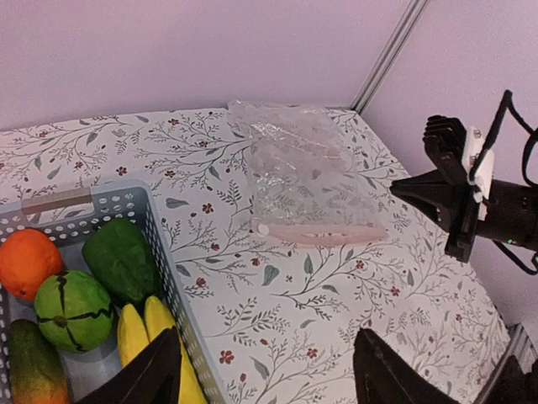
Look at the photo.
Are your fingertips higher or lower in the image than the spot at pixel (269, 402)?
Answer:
In the image, the fingertips appear higher than the spot at pixel (269, 402).
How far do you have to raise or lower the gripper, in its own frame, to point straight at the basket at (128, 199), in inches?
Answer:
The gripper's vertical error to the basket at (128, 199), expressed in its own frame, is 1.5 inches down.
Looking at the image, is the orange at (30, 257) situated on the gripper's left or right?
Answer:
Relative to my fingers, the orange at (30, 257) is on my left.
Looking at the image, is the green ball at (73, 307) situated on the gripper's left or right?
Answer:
Relative to my fingers, the green ball at (73, 307) is on my left.
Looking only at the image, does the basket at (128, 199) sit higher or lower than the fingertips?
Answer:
In the image, the basket at (128, 199) appears higher than the fingertips.
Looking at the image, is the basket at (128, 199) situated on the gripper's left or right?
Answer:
Relative to my fingers, the basket at (128, 199) is on my left.
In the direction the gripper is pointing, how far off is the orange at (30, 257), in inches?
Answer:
The remaining forward travel before the fingers are even with the orange at (30, 257) is 3.9 inches.
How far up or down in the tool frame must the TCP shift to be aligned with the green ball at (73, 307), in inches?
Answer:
In the gripper frame, the vertical correction needed to align with the green ball at (73, 307) is 3.0 inches down.
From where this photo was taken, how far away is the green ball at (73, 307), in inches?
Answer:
The distance between the camera and the green ball at (73, 307) comes out to 7.5 inches.
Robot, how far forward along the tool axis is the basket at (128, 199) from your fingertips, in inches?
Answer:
The fingertips would draw even with the basket at (128, 199) after a forward move of 7.8 inches.
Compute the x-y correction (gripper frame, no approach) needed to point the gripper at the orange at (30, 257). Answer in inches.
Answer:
Aligning the claw with the orange at (30, 257) in the tool frame takes 9.0 inches left and 2.1 inches down.
